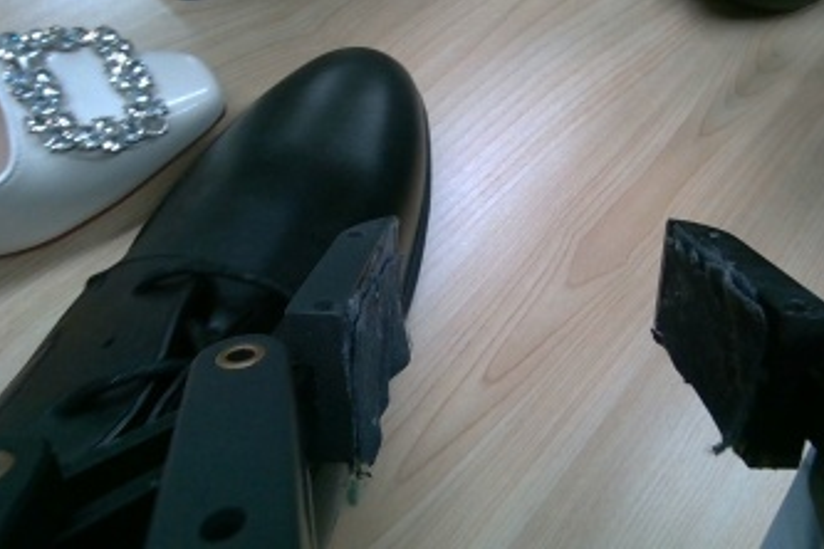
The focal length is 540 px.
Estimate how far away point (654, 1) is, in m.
0.334
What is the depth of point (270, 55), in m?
0.256
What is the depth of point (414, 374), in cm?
21.3
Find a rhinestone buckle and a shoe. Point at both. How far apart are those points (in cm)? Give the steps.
Rhinestone buckle: pixel (107, 134), depth ≈ 18.1 cm
Shoe: pixel (75, 122), depth ≈ 17.8 cm
Gap across the image ≈ 0.9 cm
Depth gap = 18.1 − 17.8 = 0.3 cm
Distance = √(gap across the image² + depth gap²) = √(0.9² + 0.3²) = 0.9 cm
